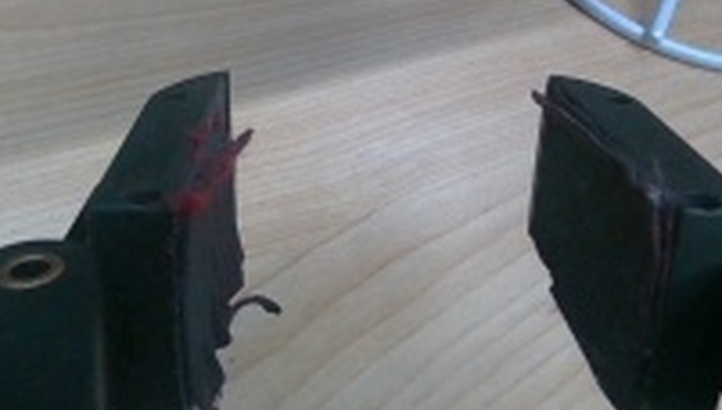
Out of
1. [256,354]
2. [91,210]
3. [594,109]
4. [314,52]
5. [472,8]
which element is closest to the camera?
[91,210]

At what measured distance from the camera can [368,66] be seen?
23.3 centimetres

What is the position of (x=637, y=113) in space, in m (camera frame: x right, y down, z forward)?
(0.033, -0.011, 0.094)

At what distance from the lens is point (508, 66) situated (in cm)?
24.7

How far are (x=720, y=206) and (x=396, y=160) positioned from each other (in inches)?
5.57

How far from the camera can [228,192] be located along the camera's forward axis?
3.60 inches

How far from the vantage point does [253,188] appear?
200mm

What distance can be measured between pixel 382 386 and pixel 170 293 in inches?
4.38

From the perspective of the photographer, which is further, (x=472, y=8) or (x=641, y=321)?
(x=472, y=8)

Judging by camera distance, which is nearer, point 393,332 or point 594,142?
point 594,142

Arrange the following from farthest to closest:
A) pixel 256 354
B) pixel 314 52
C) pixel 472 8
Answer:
pixel 472 8
pixel 314 52
pixel 256 354

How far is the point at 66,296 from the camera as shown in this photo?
6.8 centimetres

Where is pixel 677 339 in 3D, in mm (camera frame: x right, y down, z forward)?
(31, 13, 82)

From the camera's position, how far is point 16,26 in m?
0.211

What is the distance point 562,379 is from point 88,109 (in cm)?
13.7

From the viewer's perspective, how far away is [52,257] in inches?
2.86

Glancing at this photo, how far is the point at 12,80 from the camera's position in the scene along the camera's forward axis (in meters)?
0.201

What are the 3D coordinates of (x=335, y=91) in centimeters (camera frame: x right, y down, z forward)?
(-0.8, -3.3, 22.5)

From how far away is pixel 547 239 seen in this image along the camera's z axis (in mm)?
107

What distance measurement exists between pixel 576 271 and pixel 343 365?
93 mm

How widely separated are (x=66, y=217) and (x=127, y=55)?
5.4 centimetres

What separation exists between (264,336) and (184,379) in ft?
0.330

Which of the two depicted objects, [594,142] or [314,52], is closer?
[594,142]
